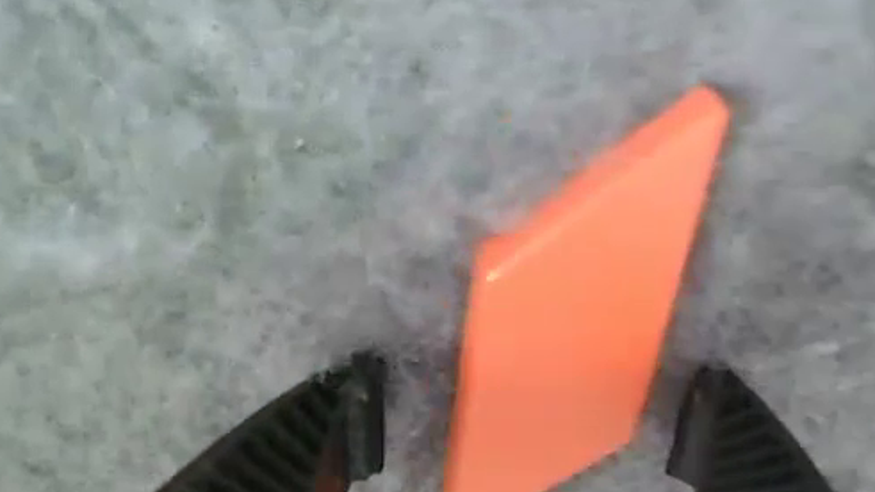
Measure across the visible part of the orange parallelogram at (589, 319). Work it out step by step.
Physical span ≈ 2.8 cm
Edge pixels: (470, 283), (663, 341)
Span in pixels = √((663 − 470)² + (341 − 283)²) = 202 px
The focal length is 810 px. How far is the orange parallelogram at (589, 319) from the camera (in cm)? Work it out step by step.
Distance = focal length × physical span ÷ span in pixels = 810 × 2.8 ÷ 202 = 11.2 cm
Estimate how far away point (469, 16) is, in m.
0.098
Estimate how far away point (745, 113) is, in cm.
10.2
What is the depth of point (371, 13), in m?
0.098
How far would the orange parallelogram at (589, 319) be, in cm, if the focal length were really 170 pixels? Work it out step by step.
Distance = focal length × physical span ÷ span in pixels = 170 × 2.8 ÷ 202 = 2.4 cm
